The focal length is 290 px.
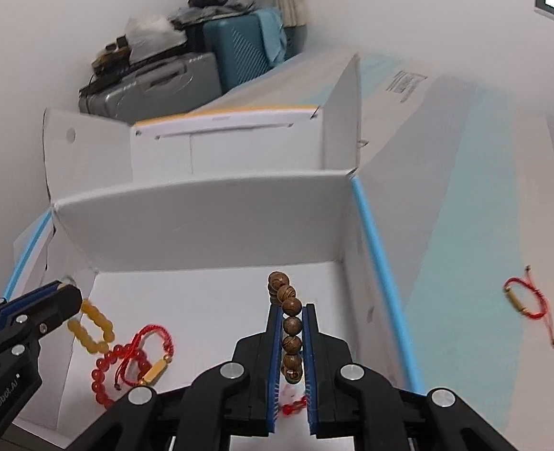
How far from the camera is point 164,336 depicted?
27.5 cm

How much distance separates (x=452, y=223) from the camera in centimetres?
37.3

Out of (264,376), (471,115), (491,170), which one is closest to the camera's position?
(264,376)

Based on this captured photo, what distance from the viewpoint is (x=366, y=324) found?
0.22 meters

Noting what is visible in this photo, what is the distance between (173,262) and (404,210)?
1.052 feet

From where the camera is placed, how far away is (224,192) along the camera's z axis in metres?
0.27

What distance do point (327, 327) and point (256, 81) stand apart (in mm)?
854

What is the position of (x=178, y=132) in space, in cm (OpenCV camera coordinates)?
(-17.2, -16.2, 47.6)

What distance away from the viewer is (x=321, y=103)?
2.419ft

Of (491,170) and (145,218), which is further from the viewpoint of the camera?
(491,170)

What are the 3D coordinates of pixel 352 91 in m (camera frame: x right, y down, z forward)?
(0.072, -0.133, 0.262)

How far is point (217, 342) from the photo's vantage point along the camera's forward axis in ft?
0.90

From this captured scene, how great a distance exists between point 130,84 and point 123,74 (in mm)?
88

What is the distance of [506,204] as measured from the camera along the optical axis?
0.40 meters

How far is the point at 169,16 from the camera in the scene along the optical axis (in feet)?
2.81

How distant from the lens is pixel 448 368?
224 millimetres

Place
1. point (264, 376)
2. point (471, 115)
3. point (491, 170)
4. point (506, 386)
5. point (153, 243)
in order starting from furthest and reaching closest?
1. point (471, 115)
2. point (491, 170)
3. point (153, 243)
4. point (506, 386)
5. point (264, 376)

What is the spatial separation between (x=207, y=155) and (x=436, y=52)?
101.1 cm

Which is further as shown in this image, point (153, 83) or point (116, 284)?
point (153, 83)

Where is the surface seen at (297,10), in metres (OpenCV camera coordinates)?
(0.071, -0.908, 0.996)

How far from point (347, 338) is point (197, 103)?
891mm

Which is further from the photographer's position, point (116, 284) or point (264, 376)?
point (116, 284)

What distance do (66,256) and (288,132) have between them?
381mm
